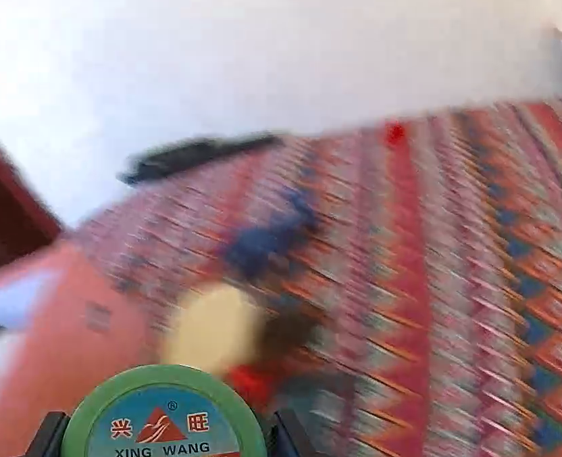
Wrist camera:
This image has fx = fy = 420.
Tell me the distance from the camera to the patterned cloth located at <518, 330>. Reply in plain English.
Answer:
The camera depth at the patterned cloth located at <518, 330> is 11 inches.
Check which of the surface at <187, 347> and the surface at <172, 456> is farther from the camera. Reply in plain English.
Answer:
Measured from the camera, the farther of the surface at <187, 347> and the surface at <172, 456> is the surface at <187, 347>.
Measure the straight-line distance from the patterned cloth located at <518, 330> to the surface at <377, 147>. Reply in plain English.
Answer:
The straight-line distance between the patterned cloth located at <518, 330> and the surface at <377, 147> is 13 inches.
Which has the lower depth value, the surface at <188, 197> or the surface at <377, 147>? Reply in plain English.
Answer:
Comparing the surface at <188, 197> and the surface at <377, 147>, the smaller distance from the camera belongs to the surface at <377, 147>.
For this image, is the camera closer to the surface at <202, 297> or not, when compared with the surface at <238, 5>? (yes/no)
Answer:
Yes
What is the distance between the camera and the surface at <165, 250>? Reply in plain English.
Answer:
The estimated depth of the surface at <165, 250> from the camera is 21 inches.
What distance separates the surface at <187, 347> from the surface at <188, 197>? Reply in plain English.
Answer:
The real-world distance between the surface at <187, 347> and the surface at <188, 197> is approximately 13 inches.
